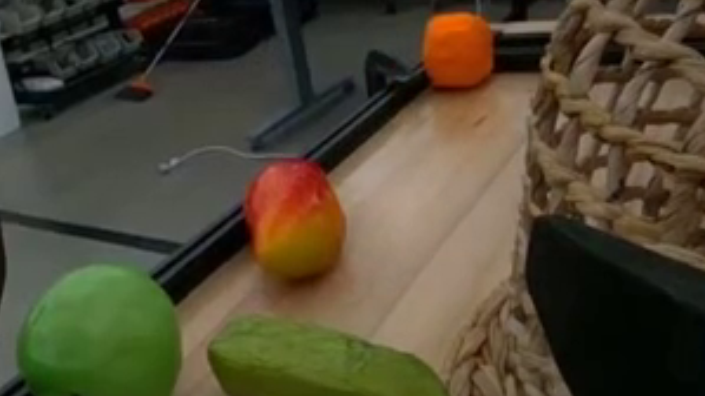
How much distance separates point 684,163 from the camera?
19.7 centimetres

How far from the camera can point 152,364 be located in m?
0.369

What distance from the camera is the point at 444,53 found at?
76.3cm

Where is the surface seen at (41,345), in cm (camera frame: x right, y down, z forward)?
(-15.0, 7.2, 35.6)

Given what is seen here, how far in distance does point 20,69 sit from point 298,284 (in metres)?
3.885

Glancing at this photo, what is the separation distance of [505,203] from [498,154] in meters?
0.084

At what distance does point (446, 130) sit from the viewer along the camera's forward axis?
686 mm

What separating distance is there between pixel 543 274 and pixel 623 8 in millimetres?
140

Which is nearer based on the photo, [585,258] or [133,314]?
[585,258]

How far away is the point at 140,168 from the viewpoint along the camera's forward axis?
297.2cm

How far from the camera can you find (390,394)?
342 millimetres

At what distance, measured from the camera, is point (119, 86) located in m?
4.144

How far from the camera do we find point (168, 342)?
1.243 ft

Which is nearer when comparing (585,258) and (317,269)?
(585,258)

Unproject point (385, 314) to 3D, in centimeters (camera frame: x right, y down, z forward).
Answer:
(1.7, 6.5, 45.0)

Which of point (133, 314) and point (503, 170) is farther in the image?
point (503, 170)

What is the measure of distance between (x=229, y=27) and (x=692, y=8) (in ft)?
13.975

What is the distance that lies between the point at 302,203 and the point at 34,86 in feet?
12.434

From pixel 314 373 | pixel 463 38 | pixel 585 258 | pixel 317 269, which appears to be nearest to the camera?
pixel 585 258

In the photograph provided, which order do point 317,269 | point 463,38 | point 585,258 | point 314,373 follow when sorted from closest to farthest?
point 585,258
point 314,373
point 317,269
point 463,38

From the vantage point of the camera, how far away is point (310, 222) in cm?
48.6

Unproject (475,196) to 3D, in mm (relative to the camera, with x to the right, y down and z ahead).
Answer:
(84, -2, 566)
